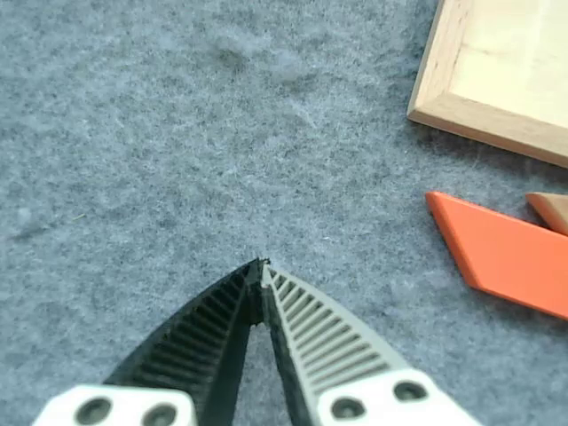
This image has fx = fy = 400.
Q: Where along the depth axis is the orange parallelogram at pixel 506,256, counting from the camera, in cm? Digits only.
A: 12.6
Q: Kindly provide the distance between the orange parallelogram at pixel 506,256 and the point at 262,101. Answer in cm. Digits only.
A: 9.4
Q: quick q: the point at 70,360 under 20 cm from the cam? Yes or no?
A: Yes
